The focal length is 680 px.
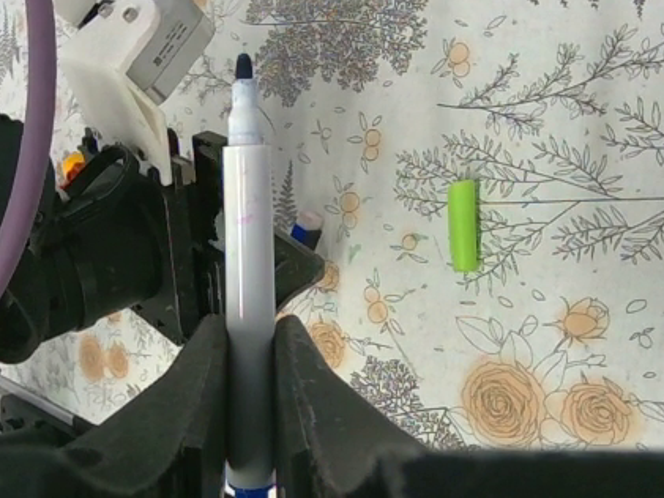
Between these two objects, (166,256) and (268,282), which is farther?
(166,256)

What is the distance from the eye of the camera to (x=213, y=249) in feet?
0.972

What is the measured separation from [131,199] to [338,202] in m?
0.132

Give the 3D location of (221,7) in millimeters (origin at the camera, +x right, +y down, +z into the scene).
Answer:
(-72, -156, 432)

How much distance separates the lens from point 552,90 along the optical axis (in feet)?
0.992

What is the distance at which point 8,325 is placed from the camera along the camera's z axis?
22.8cm

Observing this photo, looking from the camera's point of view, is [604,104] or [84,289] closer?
[84,289]

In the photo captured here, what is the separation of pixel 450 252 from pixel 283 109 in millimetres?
136

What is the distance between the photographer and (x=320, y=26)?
14.99 inches

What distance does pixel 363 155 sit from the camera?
36.6 centimetres

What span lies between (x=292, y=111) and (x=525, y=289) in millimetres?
168

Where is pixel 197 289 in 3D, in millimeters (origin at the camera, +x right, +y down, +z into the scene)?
(-59, 17, 292)

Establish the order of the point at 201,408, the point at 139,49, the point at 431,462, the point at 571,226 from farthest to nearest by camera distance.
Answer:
the point at 571,226
the point at 139,49
the point at 201,408
the point at 431,462

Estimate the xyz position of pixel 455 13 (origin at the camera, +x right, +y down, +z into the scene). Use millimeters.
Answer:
(57, -111, 329)

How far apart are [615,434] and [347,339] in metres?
0.140

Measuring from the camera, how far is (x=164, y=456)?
0.072 meters

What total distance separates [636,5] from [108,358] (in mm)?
433

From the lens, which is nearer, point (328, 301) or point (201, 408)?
point (201, 408)

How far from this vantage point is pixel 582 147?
29.5 cm

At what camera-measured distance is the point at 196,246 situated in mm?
286

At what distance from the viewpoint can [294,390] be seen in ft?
0.325

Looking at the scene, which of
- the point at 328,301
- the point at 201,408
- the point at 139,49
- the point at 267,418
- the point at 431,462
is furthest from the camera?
the point at 328,301

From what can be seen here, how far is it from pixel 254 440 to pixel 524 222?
0.219 metres
